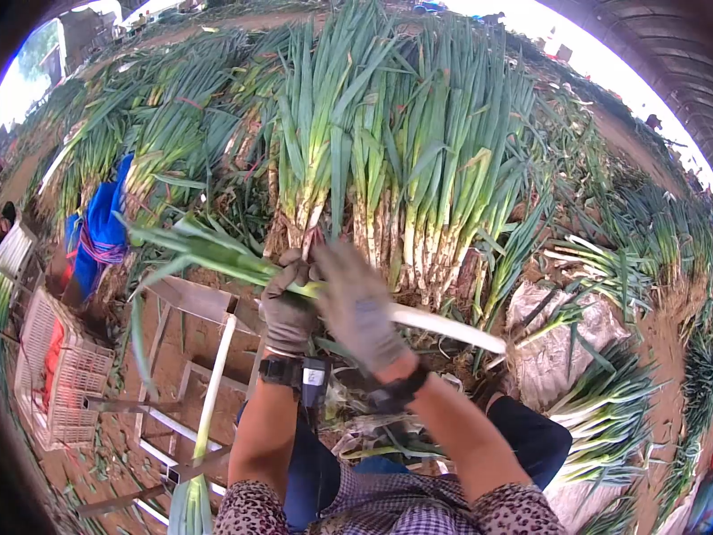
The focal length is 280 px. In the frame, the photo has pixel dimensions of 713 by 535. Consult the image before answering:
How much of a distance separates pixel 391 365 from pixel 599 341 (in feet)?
4.459

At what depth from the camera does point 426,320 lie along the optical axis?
378 millimetres

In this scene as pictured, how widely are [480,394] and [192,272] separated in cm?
113.0

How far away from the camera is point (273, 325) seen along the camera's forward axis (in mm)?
360

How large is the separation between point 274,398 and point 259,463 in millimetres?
94

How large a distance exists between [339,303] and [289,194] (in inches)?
25.28

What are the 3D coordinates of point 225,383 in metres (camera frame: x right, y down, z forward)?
(-0.424, 0.363, 0.749)

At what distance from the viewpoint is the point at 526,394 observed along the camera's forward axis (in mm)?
808

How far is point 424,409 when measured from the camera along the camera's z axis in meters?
0.306

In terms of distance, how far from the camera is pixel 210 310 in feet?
2.012

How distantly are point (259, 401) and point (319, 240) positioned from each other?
26.77 inches

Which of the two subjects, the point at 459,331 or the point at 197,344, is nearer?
the point at 459,331

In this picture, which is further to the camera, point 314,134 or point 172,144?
point 172,144

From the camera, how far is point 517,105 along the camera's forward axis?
916 mm

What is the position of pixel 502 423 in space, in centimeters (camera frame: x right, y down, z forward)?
(36.3, 39.7, 54.0)

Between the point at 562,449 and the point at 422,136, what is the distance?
0.875m

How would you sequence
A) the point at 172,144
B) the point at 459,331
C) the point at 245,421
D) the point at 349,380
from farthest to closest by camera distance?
1. the point at 172,144
2. the point at 349,380
3. the point at 459,331
4. the point at 245,421

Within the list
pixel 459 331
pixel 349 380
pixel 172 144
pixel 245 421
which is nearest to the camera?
pixel 245 421

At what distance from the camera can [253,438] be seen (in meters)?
0.273

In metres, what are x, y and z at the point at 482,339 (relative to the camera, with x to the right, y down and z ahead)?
(0.190, 0.110, 0.376)

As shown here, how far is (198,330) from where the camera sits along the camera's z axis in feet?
2.666

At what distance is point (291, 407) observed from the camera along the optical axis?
0.329 m
